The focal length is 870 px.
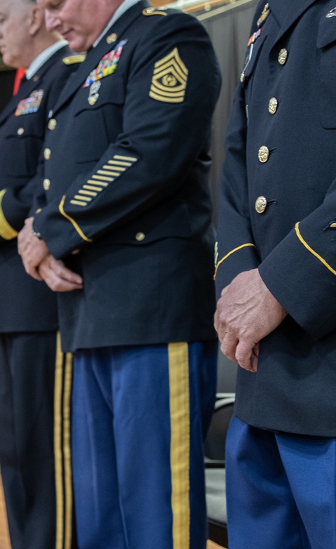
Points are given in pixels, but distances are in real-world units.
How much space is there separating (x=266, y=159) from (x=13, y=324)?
1.30 m

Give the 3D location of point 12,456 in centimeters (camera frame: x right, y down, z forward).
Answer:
(-40, 47, 228)

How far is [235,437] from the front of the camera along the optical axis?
43.6 inches

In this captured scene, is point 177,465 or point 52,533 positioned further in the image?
point 52,533

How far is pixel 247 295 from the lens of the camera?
1.00 metres

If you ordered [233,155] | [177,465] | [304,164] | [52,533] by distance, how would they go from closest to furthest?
[304,164]
[233,155]
[177,465]
[52,533]

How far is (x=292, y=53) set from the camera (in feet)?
3.37

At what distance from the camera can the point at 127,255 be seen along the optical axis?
165 centimetres

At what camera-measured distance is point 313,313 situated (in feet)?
3.00

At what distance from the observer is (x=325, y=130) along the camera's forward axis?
98 centimetres

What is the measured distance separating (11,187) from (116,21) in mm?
649

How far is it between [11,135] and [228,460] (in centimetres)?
146

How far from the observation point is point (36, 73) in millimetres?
2398

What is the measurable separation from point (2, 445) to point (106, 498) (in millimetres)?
654

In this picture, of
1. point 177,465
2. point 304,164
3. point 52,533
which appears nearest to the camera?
point 304,164

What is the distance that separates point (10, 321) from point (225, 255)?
1.19m

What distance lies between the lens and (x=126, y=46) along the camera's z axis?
5.70 feet

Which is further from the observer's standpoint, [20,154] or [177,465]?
[20,154]

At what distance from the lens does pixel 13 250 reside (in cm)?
226

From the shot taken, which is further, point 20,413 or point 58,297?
point 20,413

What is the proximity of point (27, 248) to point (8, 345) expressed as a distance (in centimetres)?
56

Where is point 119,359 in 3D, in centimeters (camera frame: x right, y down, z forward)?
(-9, 16, 165)

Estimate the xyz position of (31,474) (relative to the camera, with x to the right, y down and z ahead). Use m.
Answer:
(-0.35, 0.51, 2.24)
